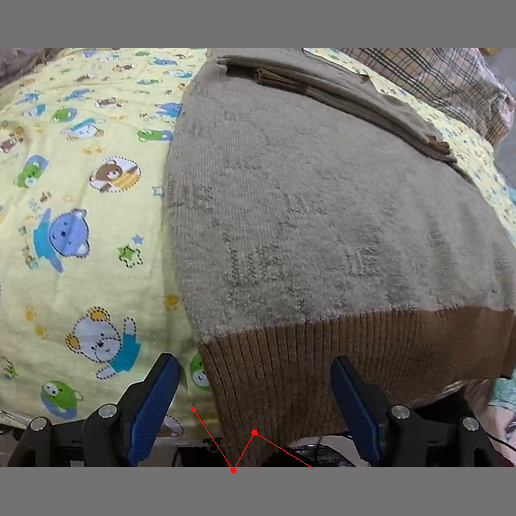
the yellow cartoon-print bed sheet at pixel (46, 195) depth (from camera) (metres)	0.11
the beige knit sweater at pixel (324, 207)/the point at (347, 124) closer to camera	beige knit sweater at pixel (324, 207)
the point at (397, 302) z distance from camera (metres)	0.14
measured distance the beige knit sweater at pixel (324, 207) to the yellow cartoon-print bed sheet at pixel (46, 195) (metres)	0.16
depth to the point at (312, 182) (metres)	0.17
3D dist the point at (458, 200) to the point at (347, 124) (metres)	0.19
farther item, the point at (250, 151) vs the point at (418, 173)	point at (418, 173)
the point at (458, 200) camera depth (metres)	0.28
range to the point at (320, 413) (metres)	0.12
